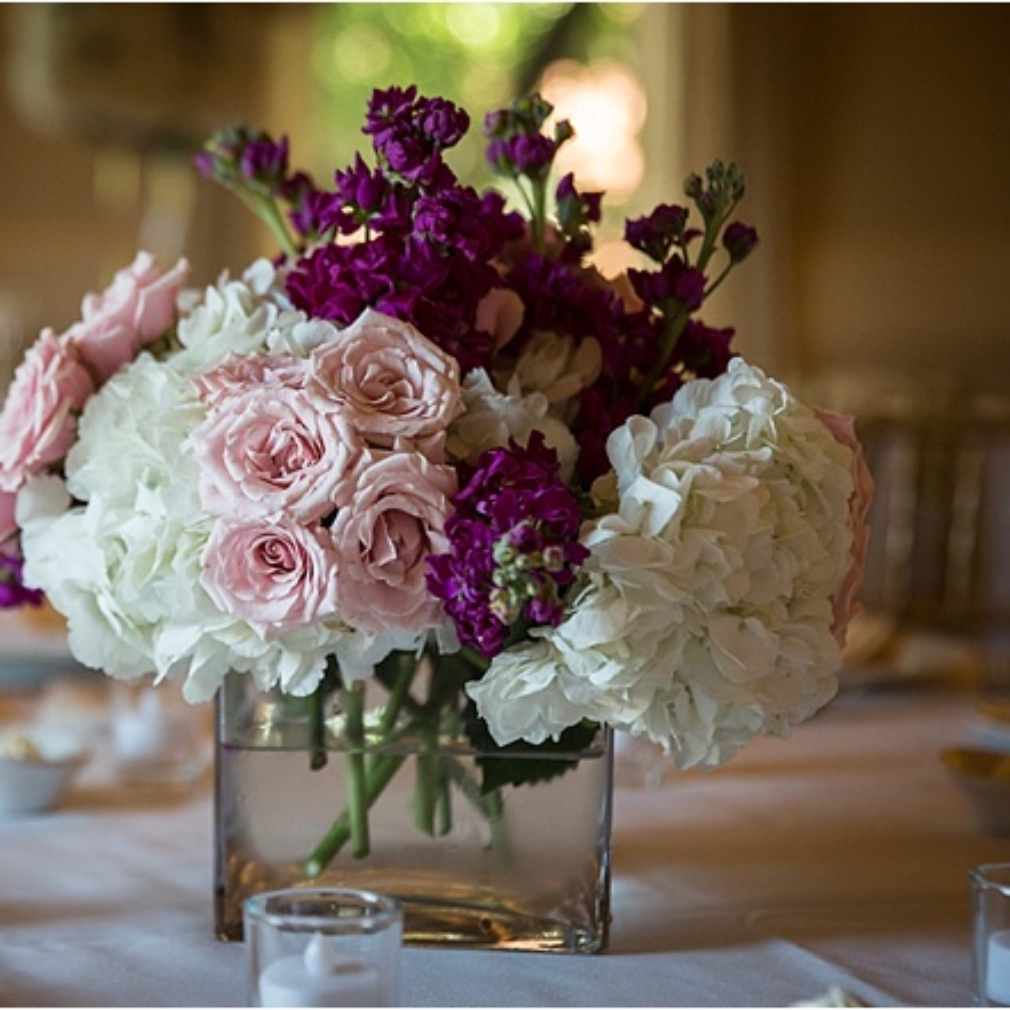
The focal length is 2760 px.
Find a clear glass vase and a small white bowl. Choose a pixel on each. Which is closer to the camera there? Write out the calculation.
Clear glass vase: pixel (413, 814), depth ≈ 108.3 cm
Small white bowl: pixel (8, 775), depth ≈ 130.0 cm
Depths: 108.3 < 130.0
Answer: clear glass vase
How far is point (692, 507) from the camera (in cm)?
99.5
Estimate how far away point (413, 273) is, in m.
1.039
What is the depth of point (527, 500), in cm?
96.9
